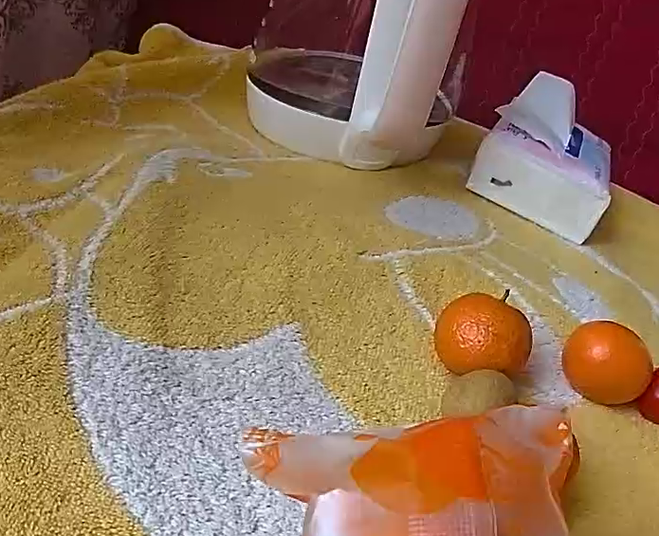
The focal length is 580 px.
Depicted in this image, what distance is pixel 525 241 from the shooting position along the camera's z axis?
1.159 feet

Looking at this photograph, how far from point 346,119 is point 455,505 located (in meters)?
0.306

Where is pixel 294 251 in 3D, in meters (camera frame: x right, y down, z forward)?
(-0.016, -0.008, 0.274)

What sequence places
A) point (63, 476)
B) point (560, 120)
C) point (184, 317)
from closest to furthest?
point (63, 476) < point (184, 317) < point (560, 120)

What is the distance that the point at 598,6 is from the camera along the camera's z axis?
70.3 centimetres

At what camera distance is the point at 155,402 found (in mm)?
189

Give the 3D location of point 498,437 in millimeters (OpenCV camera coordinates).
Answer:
(32, 32, 104)

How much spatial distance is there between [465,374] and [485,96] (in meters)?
0.652

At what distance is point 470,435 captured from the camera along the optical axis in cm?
10.3

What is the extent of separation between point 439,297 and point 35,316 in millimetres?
178

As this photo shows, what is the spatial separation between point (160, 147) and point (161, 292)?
0.416ft

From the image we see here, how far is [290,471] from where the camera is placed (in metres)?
0.104

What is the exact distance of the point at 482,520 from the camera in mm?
86

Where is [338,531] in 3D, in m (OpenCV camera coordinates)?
(0.001, 0.044, 0.091)

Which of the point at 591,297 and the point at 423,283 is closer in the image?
the point at 423,283

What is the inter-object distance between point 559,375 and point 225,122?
28.3 cm

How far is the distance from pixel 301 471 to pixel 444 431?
0.028 metres

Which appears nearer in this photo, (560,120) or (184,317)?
(184,317)

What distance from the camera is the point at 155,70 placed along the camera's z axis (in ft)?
1.294

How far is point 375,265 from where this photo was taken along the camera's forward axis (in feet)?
0.915

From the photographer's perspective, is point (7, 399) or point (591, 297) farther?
point (591, 297)

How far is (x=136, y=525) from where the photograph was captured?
0.496ft

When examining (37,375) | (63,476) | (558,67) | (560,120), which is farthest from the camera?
(558,67)
